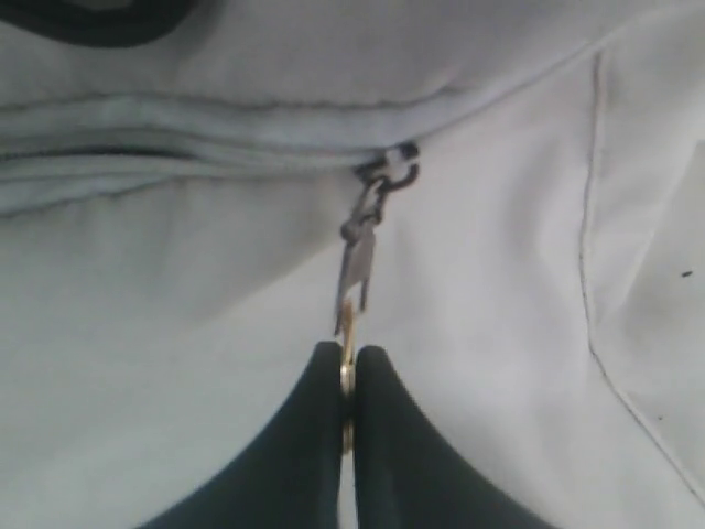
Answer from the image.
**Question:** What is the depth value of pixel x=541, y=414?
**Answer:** About 18 cm.

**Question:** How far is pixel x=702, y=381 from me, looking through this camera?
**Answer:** About 17 cm.

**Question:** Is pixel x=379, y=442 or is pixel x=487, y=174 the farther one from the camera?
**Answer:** Pixel x=487, y=174.

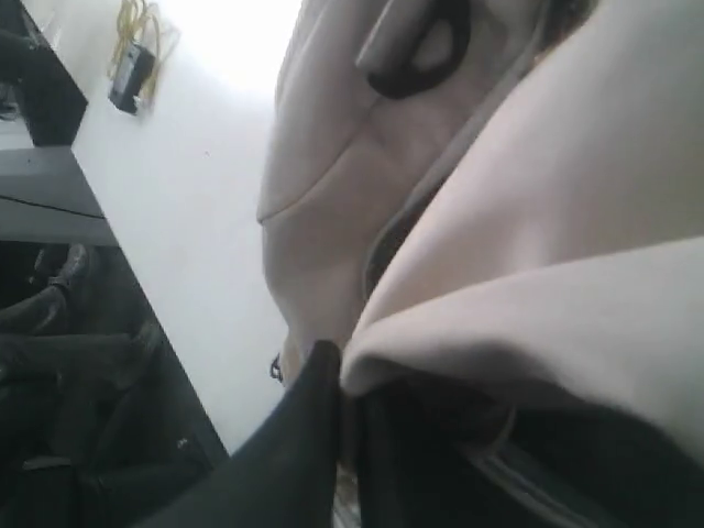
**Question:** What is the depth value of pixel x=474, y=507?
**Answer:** About 6 cm.

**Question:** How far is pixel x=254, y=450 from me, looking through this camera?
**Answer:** About 8 cm.

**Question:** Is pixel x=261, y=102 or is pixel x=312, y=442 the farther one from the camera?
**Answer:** Pixel x=261, y=102.

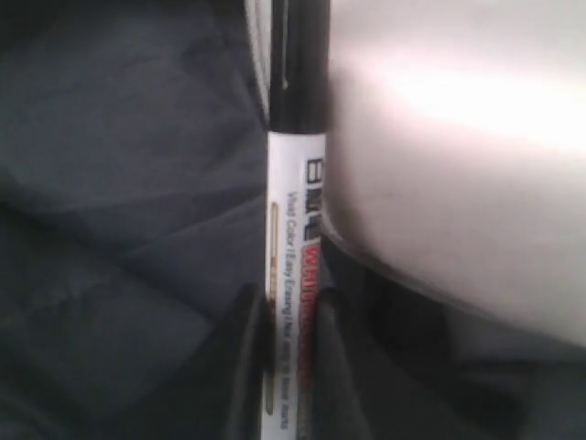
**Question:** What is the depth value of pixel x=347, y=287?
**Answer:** About 18 cm.

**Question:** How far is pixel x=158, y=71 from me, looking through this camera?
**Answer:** About 19 cm.

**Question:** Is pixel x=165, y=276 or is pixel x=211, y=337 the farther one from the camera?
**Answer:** Pixel x=165, y=276.

